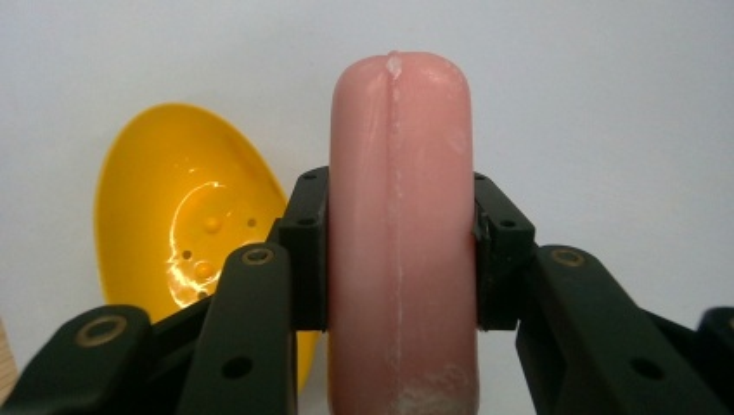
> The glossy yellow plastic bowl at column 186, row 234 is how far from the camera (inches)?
7 in
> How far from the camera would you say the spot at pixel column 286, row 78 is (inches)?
9 in
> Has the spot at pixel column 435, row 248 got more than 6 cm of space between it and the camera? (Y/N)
Y
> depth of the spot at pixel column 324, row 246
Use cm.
8 cm
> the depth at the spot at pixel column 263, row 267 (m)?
0.07 m
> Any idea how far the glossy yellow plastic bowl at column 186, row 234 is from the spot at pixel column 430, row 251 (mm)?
128 mm
